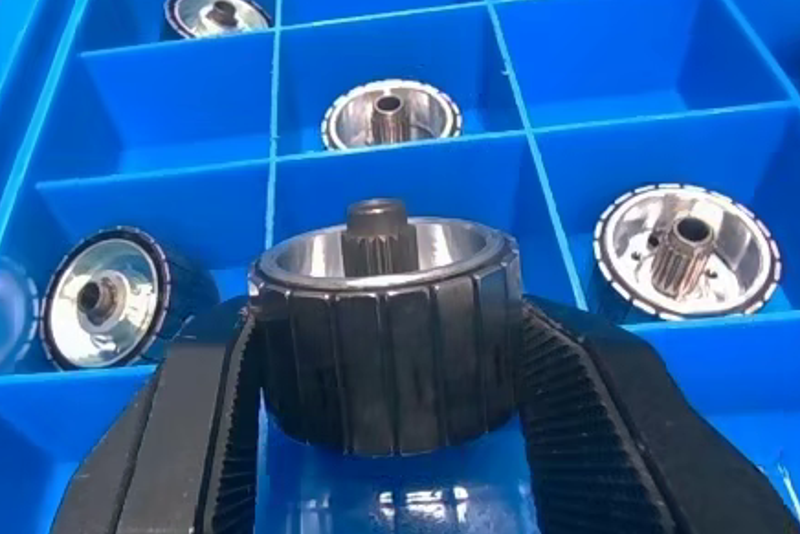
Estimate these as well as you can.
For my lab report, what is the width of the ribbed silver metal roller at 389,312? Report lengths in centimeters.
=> Roughly 3.3cm.
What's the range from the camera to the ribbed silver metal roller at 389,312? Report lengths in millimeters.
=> Roughly 87mm.
